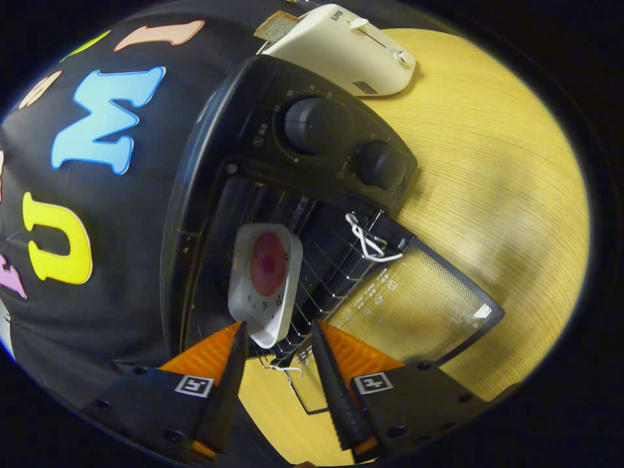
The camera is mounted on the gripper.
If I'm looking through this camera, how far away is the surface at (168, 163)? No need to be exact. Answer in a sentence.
It's about 43 cm away.
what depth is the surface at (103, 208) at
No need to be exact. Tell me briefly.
Somewhere near 36 cm.
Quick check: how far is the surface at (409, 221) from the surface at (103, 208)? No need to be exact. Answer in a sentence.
I'd say 68 cm.
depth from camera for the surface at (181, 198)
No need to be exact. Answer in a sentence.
The camera is 9 cm from the surface at (181, 198).
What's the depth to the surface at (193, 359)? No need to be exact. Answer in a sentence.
It's 8 cm away.
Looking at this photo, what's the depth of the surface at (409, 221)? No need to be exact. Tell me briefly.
21 cm.
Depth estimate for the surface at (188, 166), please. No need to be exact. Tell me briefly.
Approximately 9 cm.
